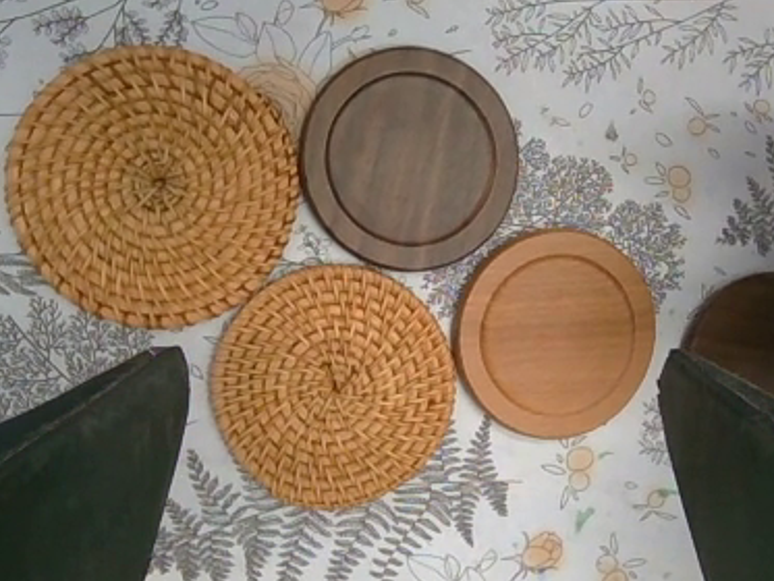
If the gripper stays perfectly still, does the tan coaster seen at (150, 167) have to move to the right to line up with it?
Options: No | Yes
Yes
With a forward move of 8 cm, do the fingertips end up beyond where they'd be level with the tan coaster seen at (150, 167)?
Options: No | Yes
No
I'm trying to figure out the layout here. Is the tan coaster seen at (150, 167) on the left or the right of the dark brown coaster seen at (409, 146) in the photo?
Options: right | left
left
